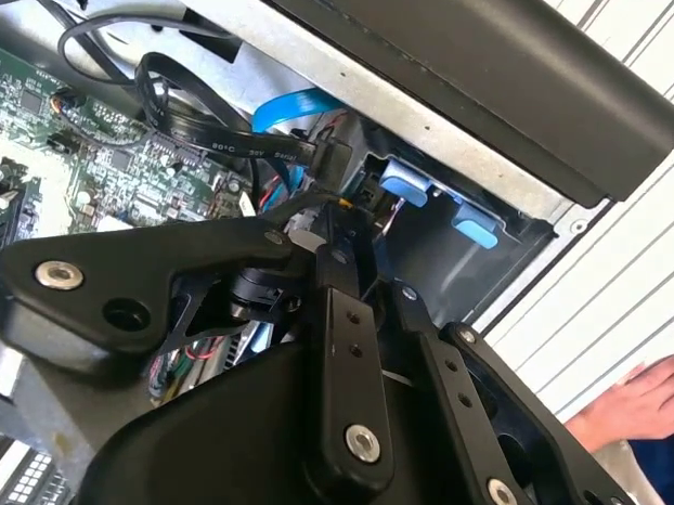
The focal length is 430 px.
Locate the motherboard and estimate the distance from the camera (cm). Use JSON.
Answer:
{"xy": [86, 156], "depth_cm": 28.1}

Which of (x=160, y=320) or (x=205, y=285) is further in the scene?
(x=205, y=285)

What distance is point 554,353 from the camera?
397mm

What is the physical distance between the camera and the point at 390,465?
0.066 meters

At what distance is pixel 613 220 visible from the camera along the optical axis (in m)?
0.327

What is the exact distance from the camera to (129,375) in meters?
0.067

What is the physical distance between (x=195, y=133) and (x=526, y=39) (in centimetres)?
9.0

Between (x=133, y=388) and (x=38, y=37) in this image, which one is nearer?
(x=133, y=388)

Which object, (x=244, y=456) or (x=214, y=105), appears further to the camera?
(x=214, y=105)

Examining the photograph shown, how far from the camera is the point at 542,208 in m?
0.135

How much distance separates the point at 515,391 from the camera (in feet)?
0.336

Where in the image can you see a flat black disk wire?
(259, 143)

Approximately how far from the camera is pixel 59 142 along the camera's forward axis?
275mm

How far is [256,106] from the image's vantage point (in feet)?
0.614

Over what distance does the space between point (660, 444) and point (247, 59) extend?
2.851 feet

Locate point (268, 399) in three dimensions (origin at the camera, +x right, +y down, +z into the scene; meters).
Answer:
(-0.012, 0.025, 0.074)

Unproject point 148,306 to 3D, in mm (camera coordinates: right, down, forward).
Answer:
(-32, 9, 71)

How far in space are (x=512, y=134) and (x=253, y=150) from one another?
0.074m

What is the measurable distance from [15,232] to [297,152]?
0.959 feet
